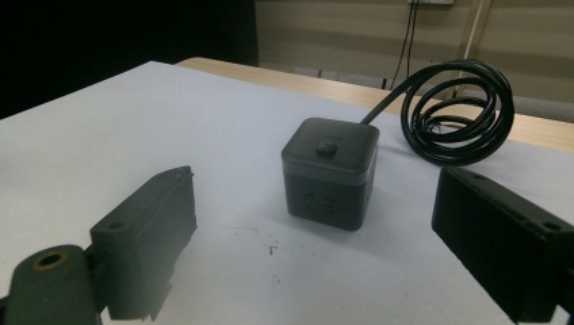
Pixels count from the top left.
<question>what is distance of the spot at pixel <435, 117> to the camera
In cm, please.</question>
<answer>The distance between the lens and the spot at pixel <435, 117> is 31.7cm.</answer>
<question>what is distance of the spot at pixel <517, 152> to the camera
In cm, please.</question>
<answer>The distance between the lens and the spot at pixel <517, 152> is 27.0cm.</answer>
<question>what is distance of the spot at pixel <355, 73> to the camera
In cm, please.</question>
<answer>The distance between the lens and the spot at pixel <355, 73> is 152.0cm.</answer>
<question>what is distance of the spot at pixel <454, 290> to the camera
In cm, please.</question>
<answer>The distance between the lens and the spot at pixel <454, 290> is 17.2cm.</answer>
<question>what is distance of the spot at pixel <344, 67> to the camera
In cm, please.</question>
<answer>The distance between the lens and the spot at pixel <344, 67> is 153.0cm.</answer>
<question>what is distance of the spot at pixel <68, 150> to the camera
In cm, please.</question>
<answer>The distance between the lens and the spot at pixel <68, 150> is 33.6cm.</answer>
